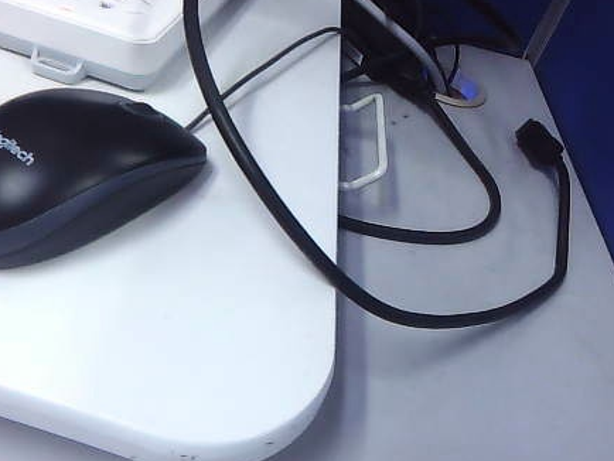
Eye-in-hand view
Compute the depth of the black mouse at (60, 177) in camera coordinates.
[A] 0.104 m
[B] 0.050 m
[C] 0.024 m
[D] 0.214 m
[D] 0.214 m
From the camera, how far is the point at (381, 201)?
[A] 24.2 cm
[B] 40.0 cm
[B] 40.0 cm
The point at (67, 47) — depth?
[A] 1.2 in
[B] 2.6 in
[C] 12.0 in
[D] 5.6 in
[C] 12.0 in
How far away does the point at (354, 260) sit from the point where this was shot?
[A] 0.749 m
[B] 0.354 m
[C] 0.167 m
[B] 0.354 m
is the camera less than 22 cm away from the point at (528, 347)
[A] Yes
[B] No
[B] No
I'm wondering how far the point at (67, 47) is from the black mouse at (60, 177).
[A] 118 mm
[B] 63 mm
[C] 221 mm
[A] 118 mm
